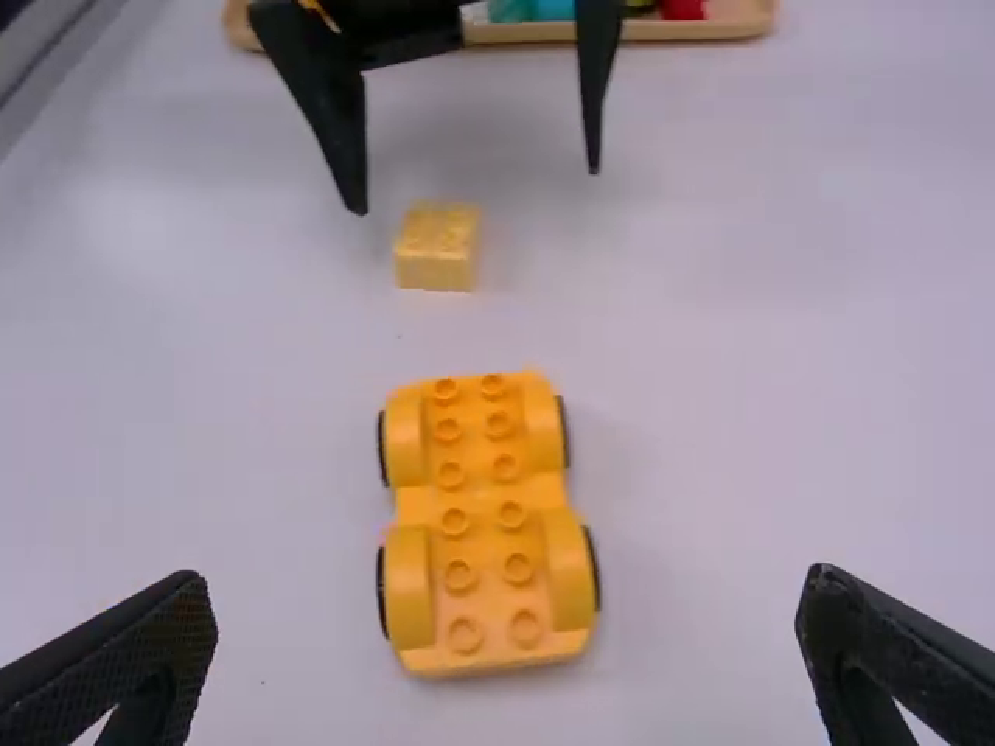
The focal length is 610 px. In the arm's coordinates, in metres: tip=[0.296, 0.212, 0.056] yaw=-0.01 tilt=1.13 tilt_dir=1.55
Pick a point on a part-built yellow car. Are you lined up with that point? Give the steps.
Part-built yellow car: pixel (485, 560)
Going straight down, the gripper lands at: (501, 717)
Offset right in the image ≈ -0.004 m
Offset up in the image ≈ 0.036 m
Image right, in the arm's axes = (cos(yaw), sin(yaw)) = (cos(-0.01), sin(-0.01)) = (1.000, -0.010)
Image up, in the arm's axes = (-sin(yaw), cos(yaw)) = (0.010, 1.000)
Move = offset right × image right + offset up × image up = -0.004 × (1.000, -0.010) + 0.036 × (0.010, 1.000) = (-0.004, 0.036) m
Goal = tip + move = (0.296, 0.212) + (-0.004, 0.036) = (0.292, 0.248) m
Length of the move = √((-0.004)² + 0.036²) = 0.036 m
Lined up (within 0.02 m)? 0.036 ≥ 0.02, so no
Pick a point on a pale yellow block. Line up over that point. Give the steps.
Pale yellow block: pixel (437, 241)
Going straight down, the gripper lands at: (501, 717)
Offset right in the image ≈ -0.026 m
Offset up in the image ≈ 0.178 m
Image right, in the arm's axes = (cos(yaw), sin(yaw)) = (cos(-0.01), sin(-0.01)) = (1.000, -0.010)
Image up, in the arm's axes = (-sin(yaw), cos(yaw)) = (0.010, 1.000)
Move = offset right × image right + offset up × image up = -0.026 × (1.000, -0.010) + 0.178 × (0.010, 1.000) = (-0.024, 0.178) m
Goal = tip + move = (0.296, 0.212) + (-0.024, 0.178) = (0.272, 0.390) m
Length of the move = √((-0.024)² + 0.178²) = 0.180 m
Lined up already (within 0.02 m)? 0.180 ≥ 0.02, so no
